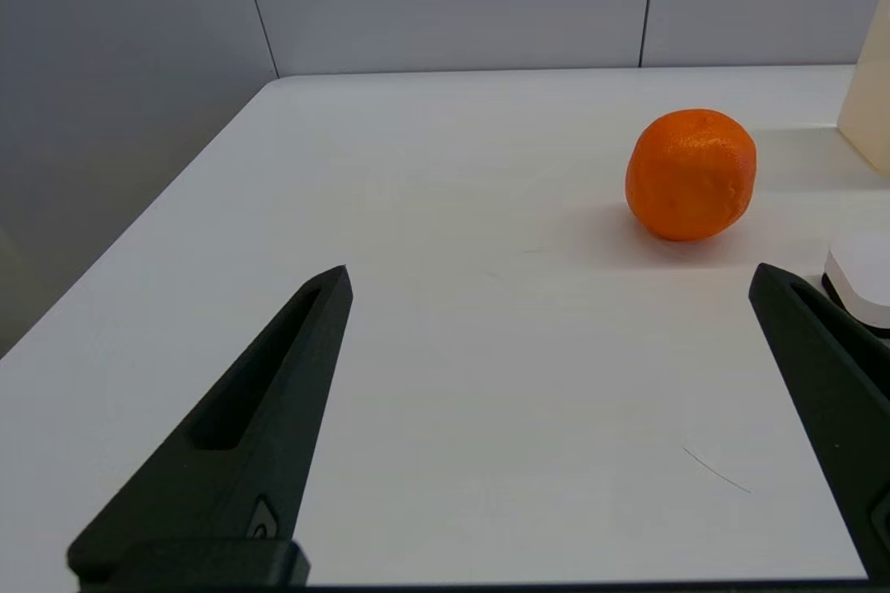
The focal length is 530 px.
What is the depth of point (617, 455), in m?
0.223
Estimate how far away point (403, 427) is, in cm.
23.6
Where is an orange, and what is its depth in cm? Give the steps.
Pixel: (691, 174)
Opposite edges: (683, 242), (698, 108)
Span in the image = √((698 − 683)² + (242 − 108)²) = 135 px
Physical span ≈ 7.7 cm
Distance = focal length × physical span ÷ span in the image = 530 × 7.7 ÷ 135 = 30.2 cm
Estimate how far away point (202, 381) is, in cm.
25.9
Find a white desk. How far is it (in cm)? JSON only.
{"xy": [445, 345], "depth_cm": 27.4}
